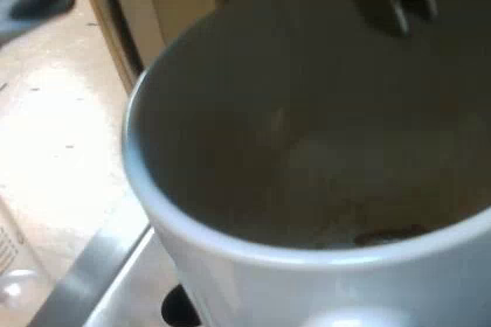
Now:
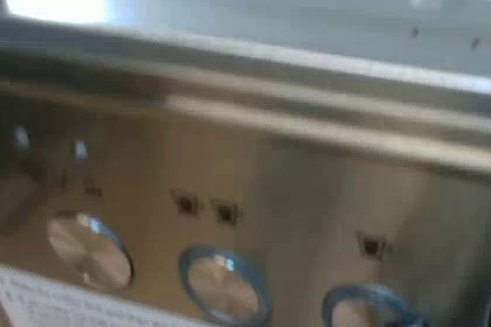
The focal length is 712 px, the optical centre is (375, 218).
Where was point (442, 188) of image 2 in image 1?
out of view
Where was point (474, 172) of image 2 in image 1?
out of view
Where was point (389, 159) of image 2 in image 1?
out of view
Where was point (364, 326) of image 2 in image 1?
out of view
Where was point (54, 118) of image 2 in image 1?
out of view
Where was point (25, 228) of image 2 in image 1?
out of view
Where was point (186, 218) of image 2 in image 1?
out of view
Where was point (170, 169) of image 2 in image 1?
out of view
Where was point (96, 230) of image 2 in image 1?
out of view
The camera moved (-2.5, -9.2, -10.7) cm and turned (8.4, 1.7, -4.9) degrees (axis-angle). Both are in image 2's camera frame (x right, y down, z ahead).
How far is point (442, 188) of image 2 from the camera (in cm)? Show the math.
Match in image 1: out of view, so can't triangulate
Estimated depth: about 10.2 cm
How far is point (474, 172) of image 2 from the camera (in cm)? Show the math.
Match in image 1: out of view, so can't triangulate
Estimated depth: about 9.9 cm
